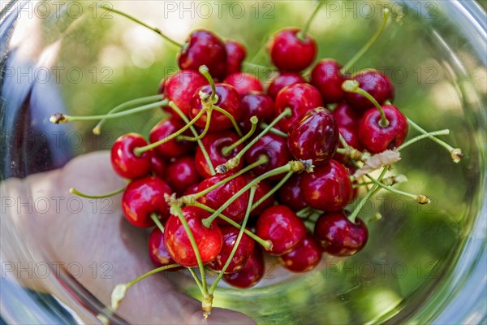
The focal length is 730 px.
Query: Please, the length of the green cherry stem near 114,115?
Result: 0.042m
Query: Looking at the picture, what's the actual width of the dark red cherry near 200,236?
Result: 0.020m
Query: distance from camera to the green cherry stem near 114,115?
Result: 0.270m
